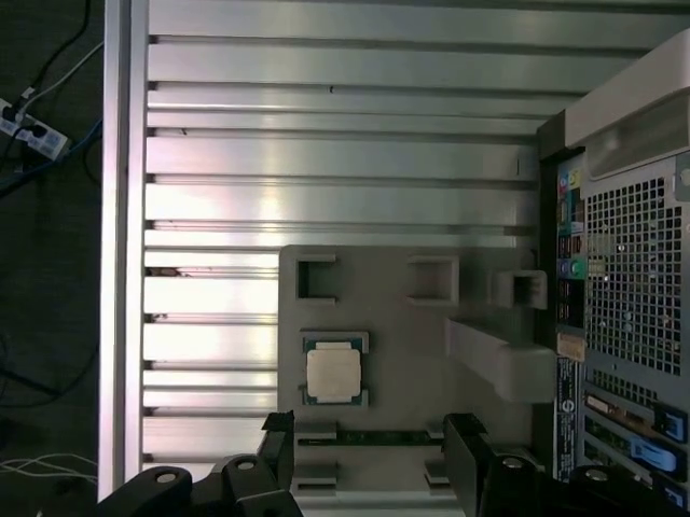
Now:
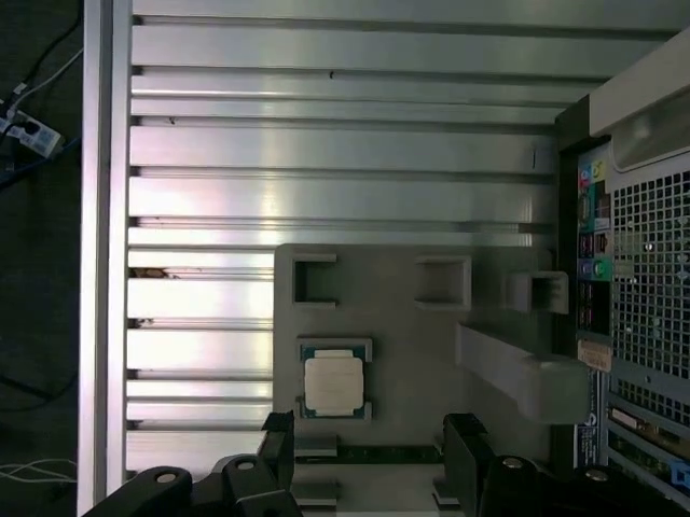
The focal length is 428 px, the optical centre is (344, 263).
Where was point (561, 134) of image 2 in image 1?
[541, 145]
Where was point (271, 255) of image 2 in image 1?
[276, 256]
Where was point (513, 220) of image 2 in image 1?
[499, 223]
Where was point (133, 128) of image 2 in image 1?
[148, 139]
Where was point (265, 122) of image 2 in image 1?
[271, 133]
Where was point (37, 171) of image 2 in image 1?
[44, 173]
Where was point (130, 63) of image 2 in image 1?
[147, 79]
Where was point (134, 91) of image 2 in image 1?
[149, 104]
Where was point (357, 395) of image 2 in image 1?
[355, 384]
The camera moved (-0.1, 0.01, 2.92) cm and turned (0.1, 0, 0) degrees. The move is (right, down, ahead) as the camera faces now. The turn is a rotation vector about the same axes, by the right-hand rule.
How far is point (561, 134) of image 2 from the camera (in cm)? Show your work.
In image 1: (541, 145)
Lens distortion: small
With the camera's turn undone = (541, 145) rotated by (-0.1, 0, 0) degrees = (541, 146)
Disparity in x = 541 - 561 = -20 px
Pixels from centre = 541 - 344 = 197 px
Depth = (focal length * move right - pixels from centre * move ahead) / disparity = (428 * (-0.1) - 197 * 2.92) / (-20) = (-42.8 - 575.24) / (-20) = -618.04 / (-20) = 30.9 cm
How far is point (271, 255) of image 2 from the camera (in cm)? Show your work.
In image 1: (276, 256)
Lens distortion: small
With the camera's turn undone = (276, 256) rotated by (-0.1, 0, 0) degrees = (276, 257)
Disparity in x = 276 - 271 = 5 px, too small to triangulate
Depth by eye: about 33.3 cm
